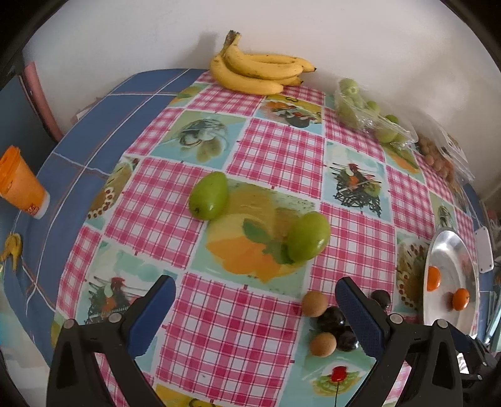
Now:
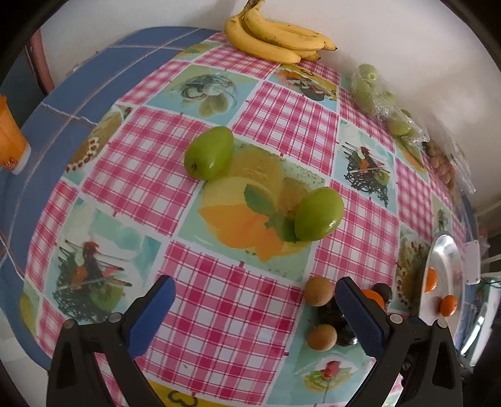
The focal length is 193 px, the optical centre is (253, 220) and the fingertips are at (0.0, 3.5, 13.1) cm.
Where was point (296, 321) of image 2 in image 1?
[299, 331]
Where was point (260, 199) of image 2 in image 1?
[257, 231]
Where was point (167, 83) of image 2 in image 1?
[166, 132]
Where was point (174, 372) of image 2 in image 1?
[194, 382]
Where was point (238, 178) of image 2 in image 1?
[236, 215]
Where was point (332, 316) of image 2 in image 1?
[329, 324]
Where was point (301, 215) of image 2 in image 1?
[292, 239]
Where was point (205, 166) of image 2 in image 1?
[206, 209]
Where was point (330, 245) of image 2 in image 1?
[324, 262]
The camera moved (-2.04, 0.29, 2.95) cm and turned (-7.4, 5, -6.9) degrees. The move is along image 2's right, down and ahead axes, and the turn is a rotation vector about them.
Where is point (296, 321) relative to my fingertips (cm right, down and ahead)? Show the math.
Same point in image 1: (299, 331)
Lens distortion: significant, but it mostly cancels in the depth
With the camera's turn undone = (299, 331) rotated by (7.4, -5, 6.9) degrees = (268, 302)
Parallax in x = 268 - 296 = -28 px
Pixels from centre = 268 - 253 = 15 px
Depth = (focal length * move right - pixels from centre * move ahead) / parallax = (193 * (-2.04) - 15 * 2.95) / (-28) = (-393.72 - 44.25) / (-28) = -437.97 / (-28) = 15.6 cm
Right of the camera ≈ 3.9 cm
Down from the camera ≈ 9.2 cm
From the fingertips = (right, down, depth) - fingertips = (3.9, 9.2, 15.6) - (0.0, 3.5, 13.1) = (3.9, 5.7, 2.5) cm
Is that point where the fingertips would close? no
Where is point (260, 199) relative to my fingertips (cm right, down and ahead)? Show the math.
Same point in image 1: (257, 231)
Lens distortion: small
With the camera's turn undone = (257, 231) rotated by (7.4, -5, 6.9) degrees = (240, 205)
Parallax in x = 240 - 260 = -20 px
Pixels from centre = 240 - 253 = -13 px
Depth = (focal length * move right - pixels from centre * move ahead) / parallax = (193 * (-2.04) - (-13) * 2.95) / (-20) = (-393.72 - (-38.35)) / (-20) = -355.37 / (-20) = 17.8 cm
Right of the camera = (x - centre x) * depth / focal length = (260 - 253) * 17.8 / 193 = 0.6 cm
Down from the camera = (y - centre y) * depth / focal length = (199 - 220) * 17.8 / 193 = -1.9 cm
From the fingertips = (right, down, depth) - fingertips = (0.6, -1.9, 17.8) - (0.0, 3.5, 13.1) = (0.6, -5.4, 4.7) cm
Is that point where the fingertips would close? no
